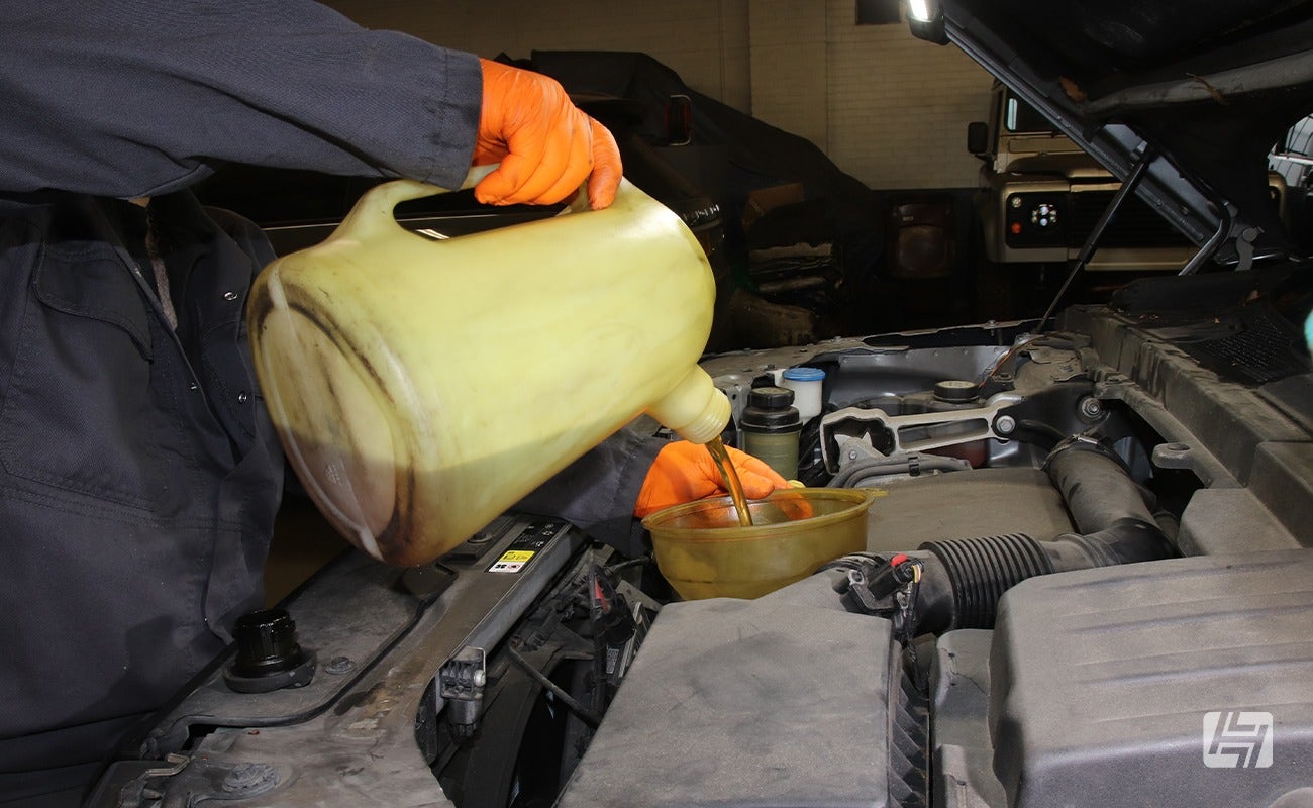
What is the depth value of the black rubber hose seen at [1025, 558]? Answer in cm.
98.9 centimetres
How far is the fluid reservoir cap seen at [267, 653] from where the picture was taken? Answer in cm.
94.2 centimetres
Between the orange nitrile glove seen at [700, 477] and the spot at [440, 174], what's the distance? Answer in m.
0.490 metres
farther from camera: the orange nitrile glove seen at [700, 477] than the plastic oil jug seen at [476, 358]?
yes
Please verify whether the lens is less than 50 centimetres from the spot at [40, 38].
no
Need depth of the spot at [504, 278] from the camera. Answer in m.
0.814 metres
